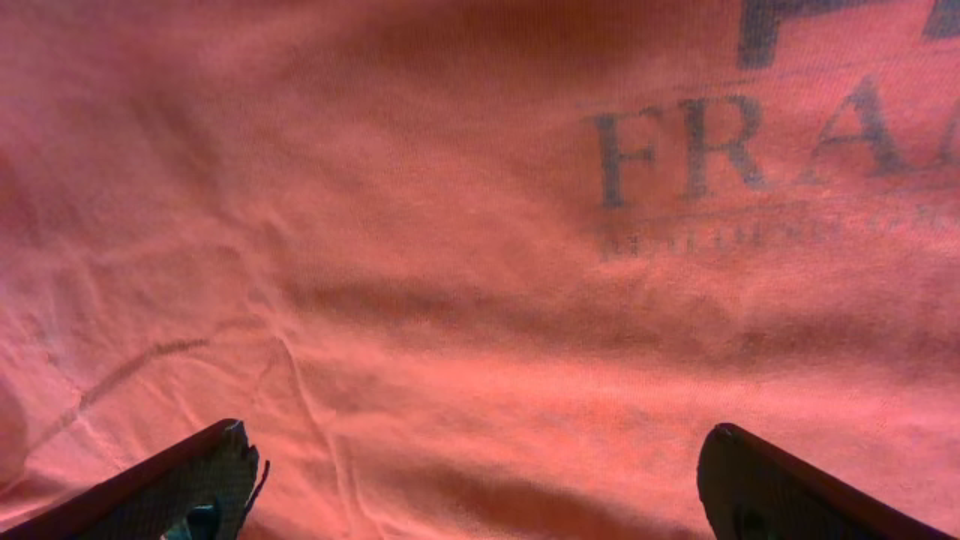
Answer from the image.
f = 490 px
Placing a thin print of this photo face up on a lightbox and looking down, which side would the dark lettering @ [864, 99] appear on: right or left? Format: JSON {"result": "right"}
Which way should the camera pan to bring the dark lettering to the centre of the view, right or left? Format: JSON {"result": "right"}
